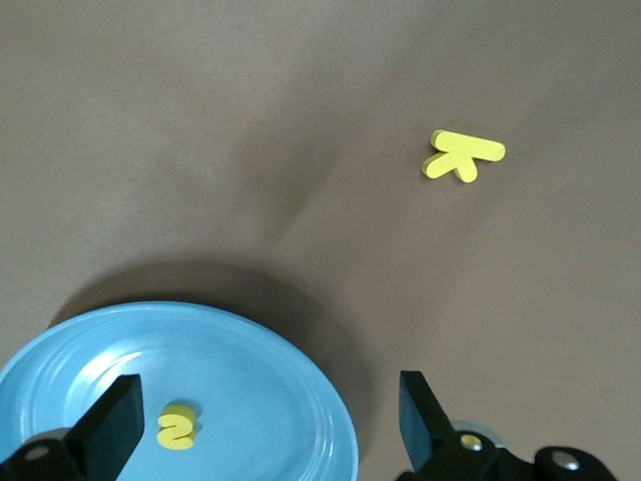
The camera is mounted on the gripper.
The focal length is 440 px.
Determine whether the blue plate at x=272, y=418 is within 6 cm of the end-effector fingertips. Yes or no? No
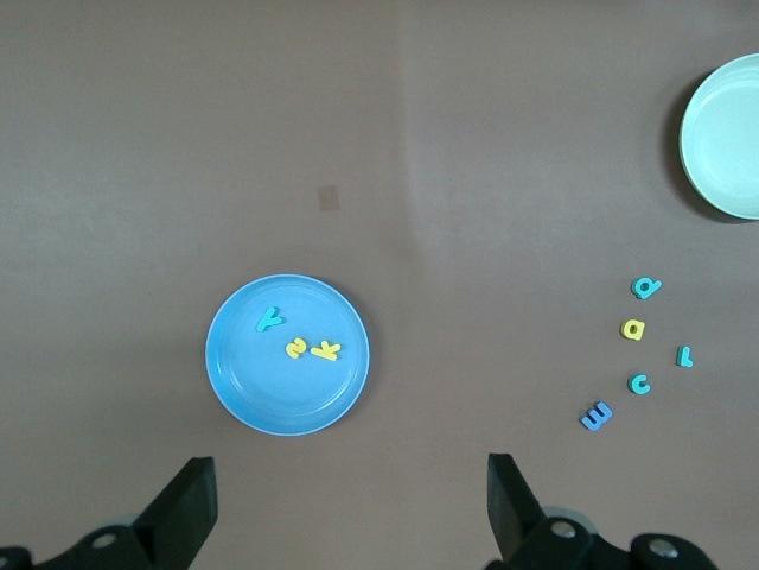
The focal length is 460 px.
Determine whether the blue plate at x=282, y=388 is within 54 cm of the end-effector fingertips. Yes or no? Yes
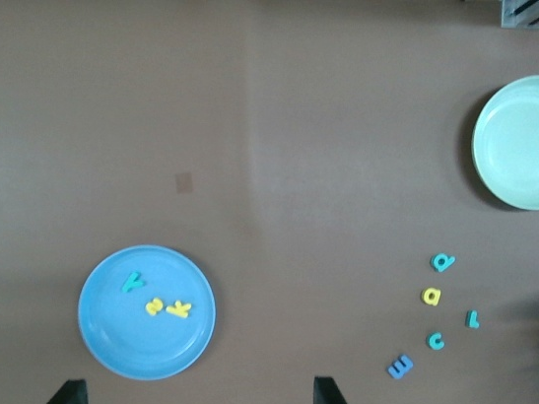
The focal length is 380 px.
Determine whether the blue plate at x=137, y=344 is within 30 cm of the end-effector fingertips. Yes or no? No
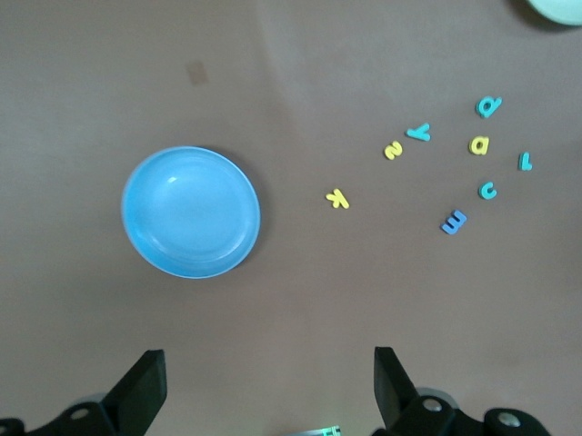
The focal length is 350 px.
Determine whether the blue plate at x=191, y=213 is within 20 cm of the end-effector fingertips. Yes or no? No
